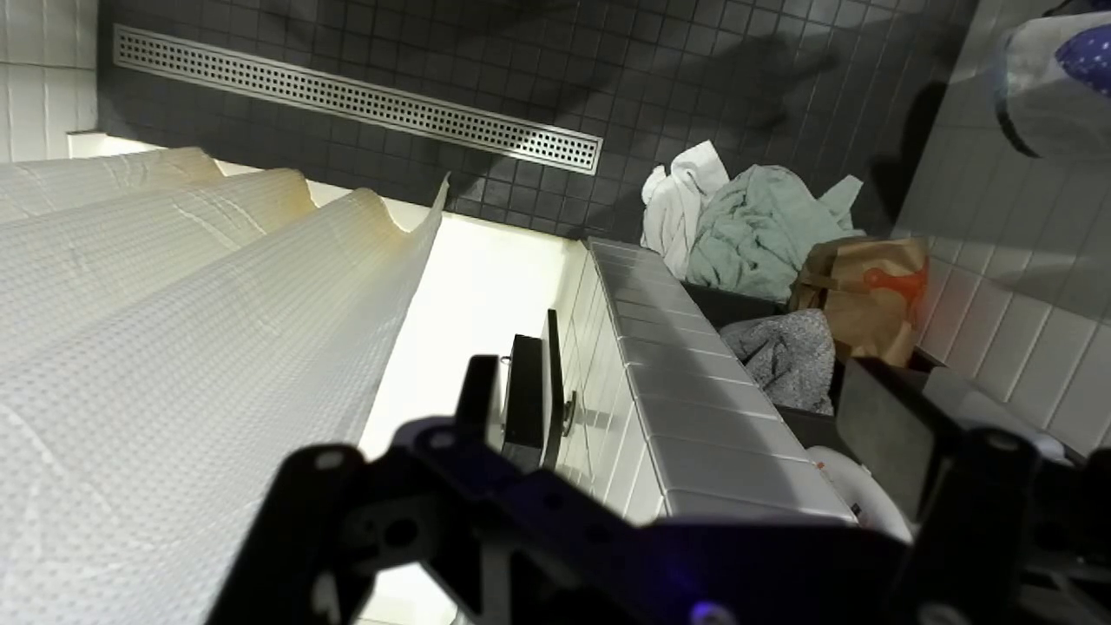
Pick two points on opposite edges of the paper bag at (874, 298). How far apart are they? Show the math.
Real size ≈ 21.4 cm
Opposite edges: (792, 289), (919, 303)
Size in pixels = √((919 - 792)² + (303 - 289)²) = 128 px
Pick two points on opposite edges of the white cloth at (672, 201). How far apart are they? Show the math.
Real size ≈ 12.2 cm
Opposite edges: (642, 187), (699, 213)
Size in pixels = √((699 - 642)² + (213 - 187)²) = 63 px
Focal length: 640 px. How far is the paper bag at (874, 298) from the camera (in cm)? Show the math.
Depth = focal length × real size / size in pixels = 640 × 21.4 / 128 = 107.0 cm
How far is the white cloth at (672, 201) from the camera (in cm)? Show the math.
Depth = focal length × real size / size in pixels = 640 × 12.2 / 63 = 123.9 cm
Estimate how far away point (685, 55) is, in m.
1.187
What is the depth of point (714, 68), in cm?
119.6
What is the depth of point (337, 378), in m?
0.537
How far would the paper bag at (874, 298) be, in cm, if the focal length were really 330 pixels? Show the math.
Depth = focal length × real size / size in pixels = 330 × 21.4 / 128 = 55.2 cm
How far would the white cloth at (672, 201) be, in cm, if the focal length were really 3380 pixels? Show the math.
Depth = focal length × real size / size in pixels = 3380 × 12.2 / 63 = 654.5 cm
